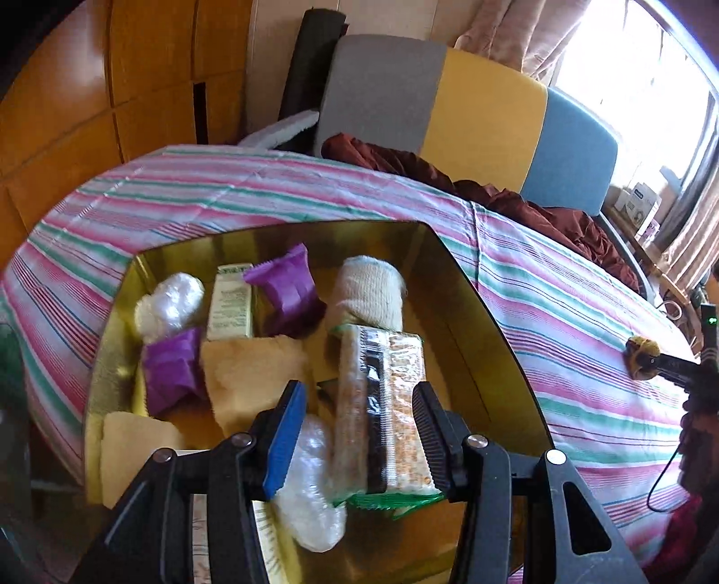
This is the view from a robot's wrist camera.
[request] Is the spot at pixel (405, 170) or is the spot at pixel (342, 94) the farther one from the camera?
A. the spot at pixel (405, 170)
B. the spot at pixel (342, 94)
[reply] B.
[request] Give the depth of the spot at pixel (543, 190) relative to the camera.
A. 74 cm
B. 105 cm
[reply] A.
[request] What's the range from the camera to the spot at pixel (367, 459)?
A. 8 cm
B. 11 cm
[reply] B.
[request] Estimate how far from the lens the spot at pixel (522, 175) is.
A. 34 cm
B. 74 cm
[reply] B.
[request] At what distance from the camera does the spot at pixel (179, 362) appear?
A. 15 cm
B. 21 cm
[reply] A.
